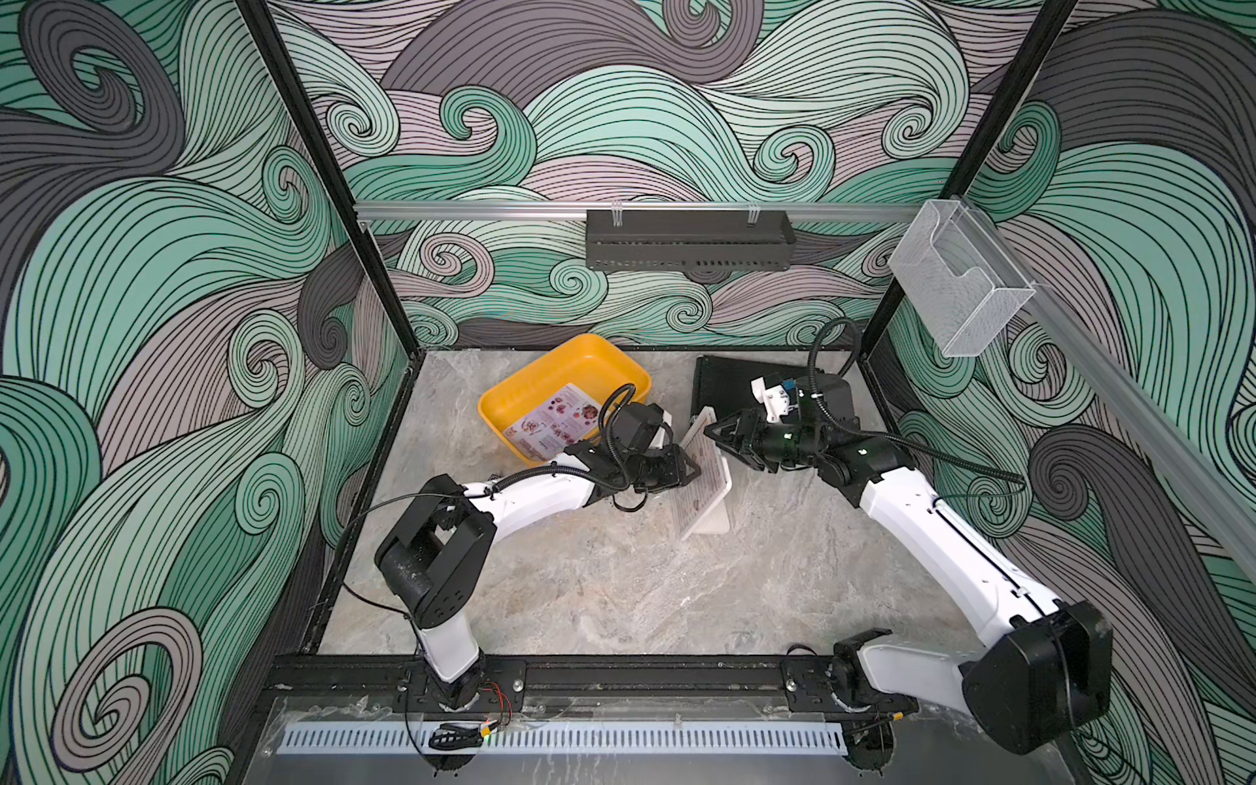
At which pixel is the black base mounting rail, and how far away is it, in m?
(549, 680), 0.765 m
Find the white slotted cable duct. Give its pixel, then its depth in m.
(351, 740), 0.706 m
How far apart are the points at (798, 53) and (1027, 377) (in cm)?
65.8
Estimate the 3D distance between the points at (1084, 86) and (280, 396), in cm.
133.9
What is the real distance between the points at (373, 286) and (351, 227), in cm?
14.5
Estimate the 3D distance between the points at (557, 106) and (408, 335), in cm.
67.5
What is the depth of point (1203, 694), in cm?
55.4
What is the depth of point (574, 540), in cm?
91.1
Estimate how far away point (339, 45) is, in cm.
76.6
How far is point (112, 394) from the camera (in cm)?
53.0
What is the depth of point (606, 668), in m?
0.776
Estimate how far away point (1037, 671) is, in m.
0.381
